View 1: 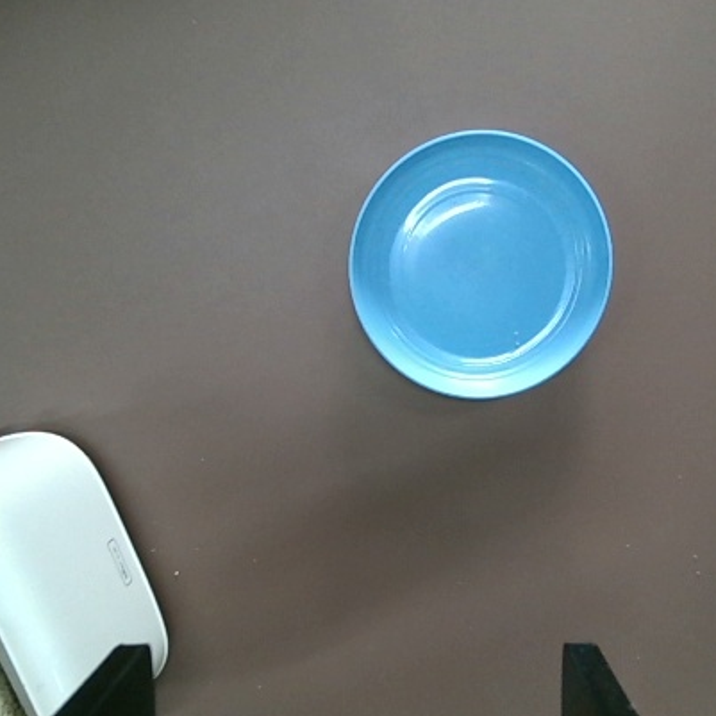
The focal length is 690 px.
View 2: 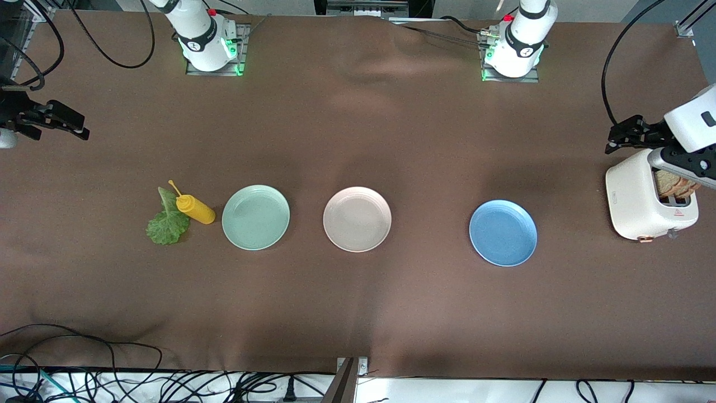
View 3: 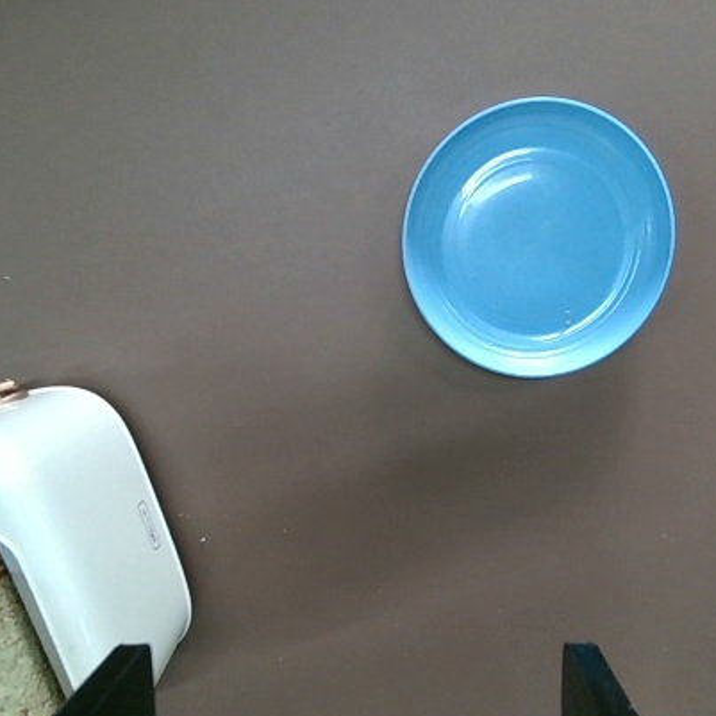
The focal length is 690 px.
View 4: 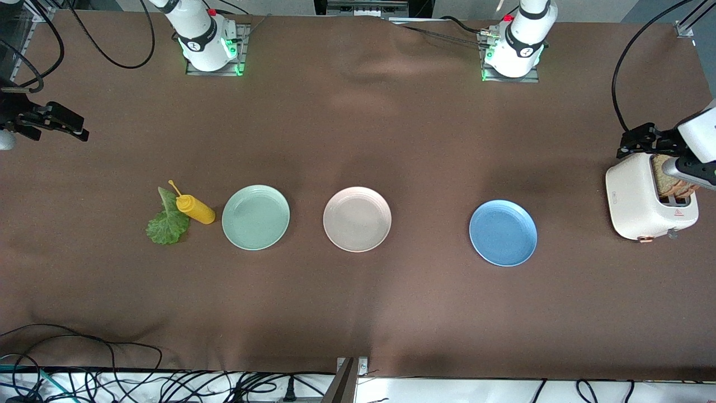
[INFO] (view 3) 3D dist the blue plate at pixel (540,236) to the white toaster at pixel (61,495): 369 millimeters
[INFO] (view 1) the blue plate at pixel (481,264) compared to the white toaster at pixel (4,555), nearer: the white toaster
